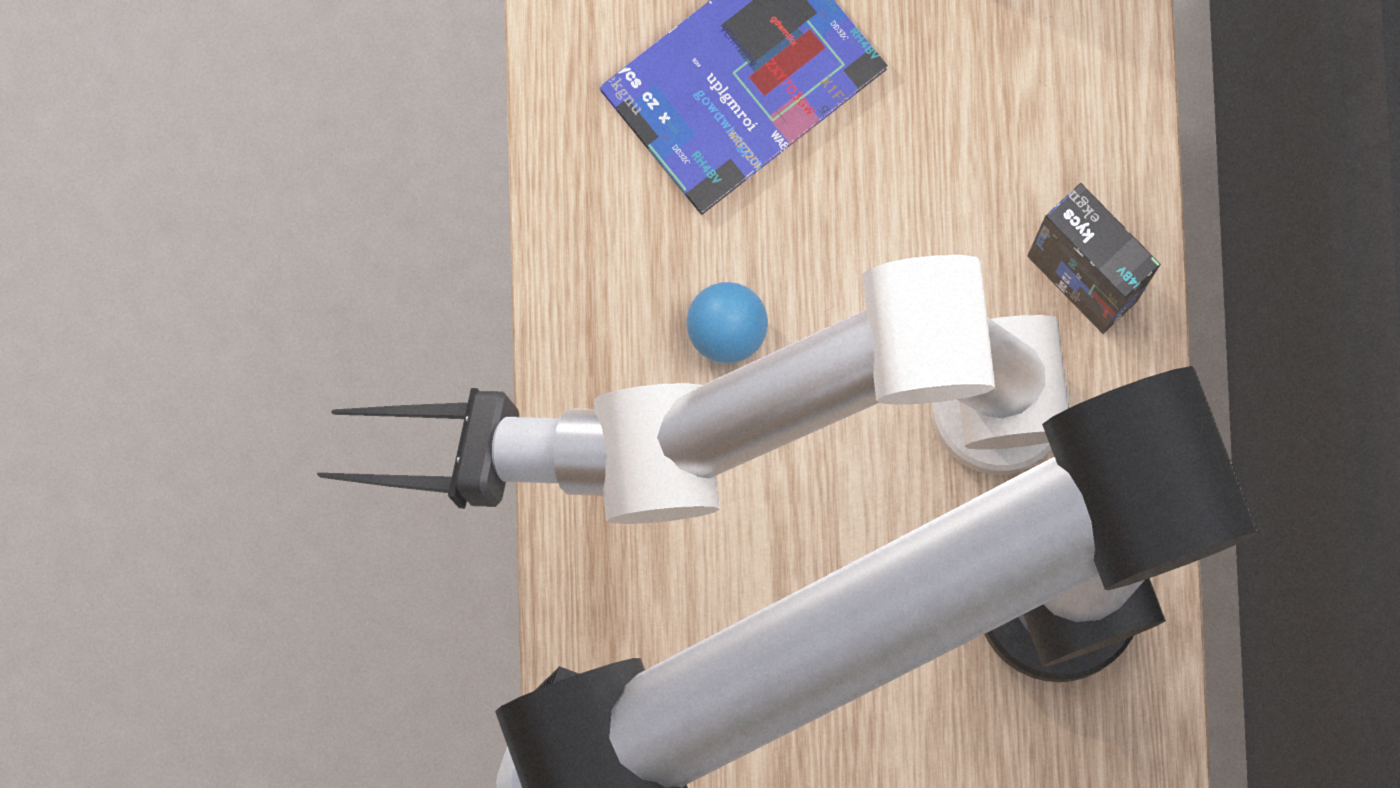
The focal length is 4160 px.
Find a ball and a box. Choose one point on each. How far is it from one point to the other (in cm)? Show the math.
Ball: pixel (727, 322), depth ≈ 335.0 cm
Box: pixel (1092, 258), depth ≈ 324.6 cm
Difference across the image ≈ 28.8 cm
Depth difference = 335.0 - 324.6 = 10.4 cm
Straight-line distance = √(difference across the image² + depth difference²) = √(28.8² + 10.4²) = 30.6 cm
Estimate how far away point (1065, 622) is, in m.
3.149
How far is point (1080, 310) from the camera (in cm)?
341.6
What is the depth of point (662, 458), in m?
3.064
